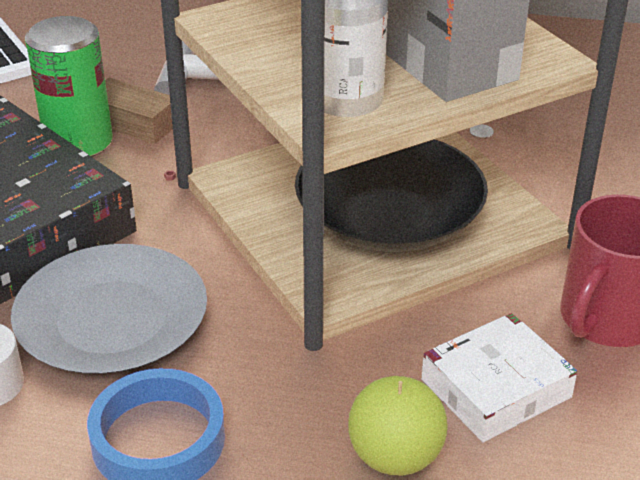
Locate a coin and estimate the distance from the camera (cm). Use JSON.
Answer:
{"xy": [481, 131], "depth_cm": 110.4}

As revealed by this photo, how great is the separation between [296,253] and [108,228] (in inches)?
6.43

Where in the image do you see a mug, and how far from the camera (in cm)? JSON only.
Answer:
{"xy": [605, 272], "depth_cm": 82.0}

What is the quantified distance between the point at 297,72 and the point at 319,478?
0.305m

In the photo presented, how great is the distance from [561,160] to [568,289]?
229 mm

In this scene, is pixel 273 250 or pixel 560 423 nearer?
pixel 560 423

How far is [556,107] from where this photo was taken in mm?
1144

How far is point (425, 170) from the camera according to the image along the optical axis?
3.281 feet

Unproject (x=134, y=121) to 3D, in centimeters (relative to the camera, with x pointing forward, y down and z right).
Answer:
(108.5, -11.5, -18.0)

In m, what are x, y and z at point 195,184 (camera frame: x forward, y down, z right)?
(1.011, -0.050, -0.113)

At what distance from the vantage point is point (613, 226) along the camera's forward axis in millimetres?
889

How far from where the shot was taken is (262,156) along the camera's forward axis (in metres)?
1.046

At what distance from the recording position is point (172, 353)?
33.83 inches

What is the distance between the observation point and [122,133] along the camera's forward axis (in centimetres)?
110.3

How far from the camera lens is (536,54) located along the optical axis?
87.7 cm

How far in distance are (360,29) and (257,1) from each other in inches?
8.33

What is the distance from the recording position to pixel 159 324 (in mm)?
879

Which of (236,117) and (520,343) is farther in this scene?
(236,117)

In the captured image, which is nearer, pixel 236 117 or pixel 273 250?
pixel 273 250
